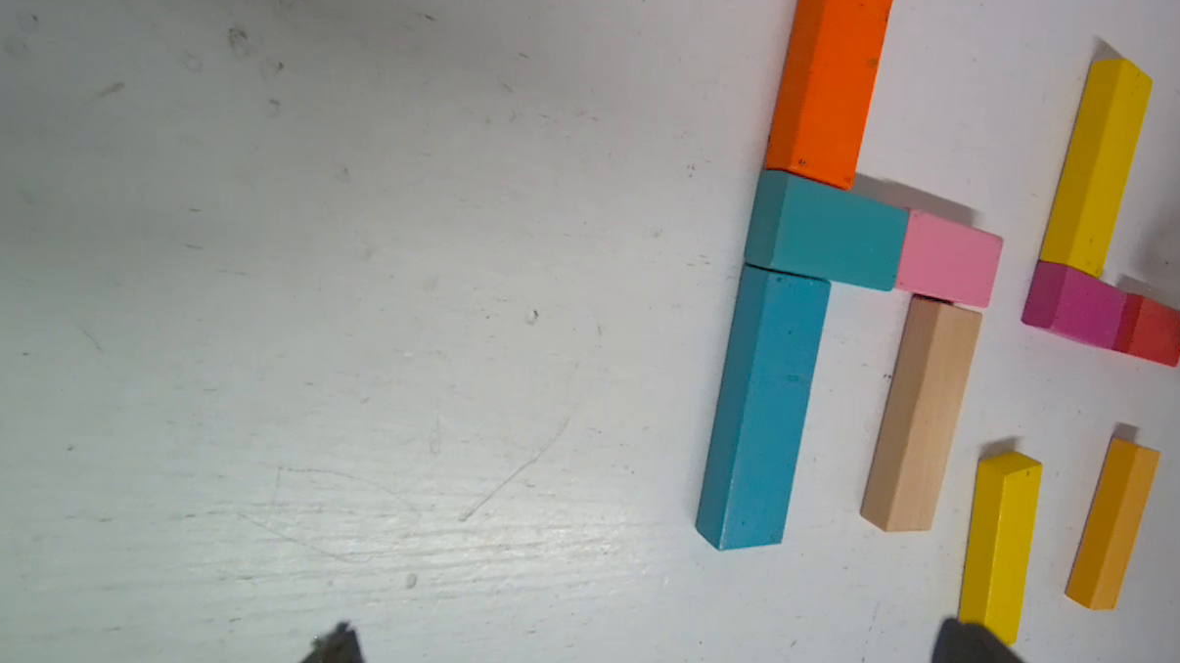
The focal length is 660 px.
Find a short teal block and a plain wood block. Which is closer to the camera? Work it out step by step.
Short teal block: at (833, 236), depth ≈ 22.2 cm
Plain wood block: at (943, 330), depth ≈ 26.0 cm
Depths: 22.2 < 26.0
Closer to the camera: short teal block
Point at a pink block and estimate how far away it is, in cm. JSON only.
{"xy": [950, 256], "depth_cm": 25.5}
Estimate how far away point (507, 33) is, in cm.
17.1
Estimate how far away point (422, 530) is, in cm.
18.2
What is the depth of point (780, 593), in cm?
25.6
